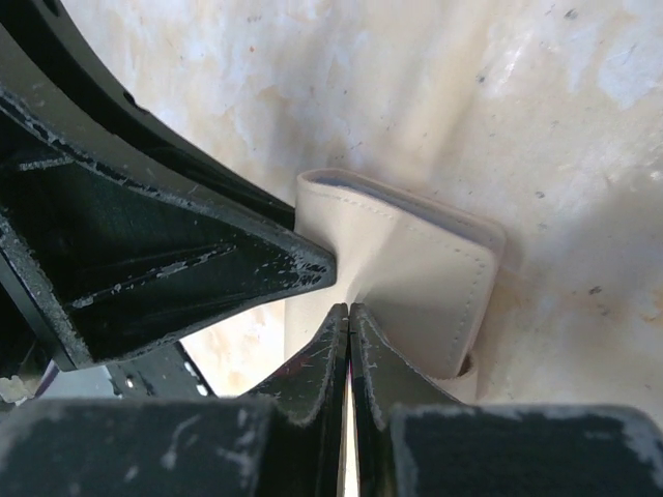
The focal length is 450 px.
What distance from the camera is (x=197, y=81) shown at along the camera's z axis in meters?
0.222

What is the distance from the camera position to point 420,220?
131 mm

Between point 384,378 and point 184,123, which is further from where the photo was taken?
point 184,123

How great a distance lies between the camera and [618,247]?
0.341 feet

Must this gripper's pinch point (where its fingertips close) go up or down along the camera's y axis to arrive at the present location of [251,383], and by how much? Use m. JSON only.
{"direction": "down", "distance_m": 0.051}

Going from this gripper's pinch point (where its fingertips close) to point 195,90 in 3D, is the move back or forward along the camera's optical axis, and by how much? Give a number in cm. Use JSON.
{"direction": "forward", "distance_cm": 7.6}

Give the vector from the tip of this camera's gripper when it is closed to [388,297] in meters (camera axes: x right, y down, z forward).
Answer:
(0.011, -0.006, -0.008)

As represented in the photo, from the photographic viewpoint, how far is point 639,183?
0.099 meters

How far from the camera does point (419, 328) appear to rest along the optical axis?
5.24 inches

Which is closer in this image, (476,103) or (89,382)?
(476,103)

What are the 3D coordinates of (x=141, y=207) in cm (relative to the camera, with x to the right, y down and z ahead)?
(-5.2, -1.1, 12.7)

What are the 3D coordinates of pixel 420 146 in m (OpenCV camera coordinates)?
(0.028, -0.032, 0.139)

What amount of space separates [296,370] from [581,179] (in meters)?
0.083

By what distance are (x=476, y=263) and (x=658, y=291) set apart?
43 millimetres

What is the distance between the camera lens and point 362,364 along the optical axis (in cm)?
9.3

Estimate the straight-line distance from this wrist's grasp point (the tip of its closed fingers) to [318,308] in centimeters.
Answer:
2.1

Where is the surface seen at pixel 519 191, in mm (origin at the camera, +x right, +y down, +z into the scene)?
(52, -16, 119)

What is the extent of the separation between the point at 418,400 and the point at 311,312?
0.096 m

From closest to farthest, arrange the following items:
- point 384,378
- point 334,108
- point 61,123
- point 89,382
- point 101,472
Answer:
point 101,472, point 384,378, point 61,123, point 334,108, point 89,382

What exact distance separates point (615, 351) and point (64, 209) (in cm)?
14.7

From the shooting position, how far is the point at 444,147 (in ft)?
0.437

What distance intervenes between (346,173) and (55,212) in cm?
8.8

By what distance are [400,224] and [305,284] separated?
4.0cm

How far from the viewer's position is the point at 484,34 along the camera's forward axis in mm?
118

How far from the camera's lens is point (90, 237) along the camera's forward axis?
12.8 cm

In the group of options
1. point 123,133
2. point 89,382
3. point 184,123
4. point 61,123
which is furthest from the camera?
point 89,382
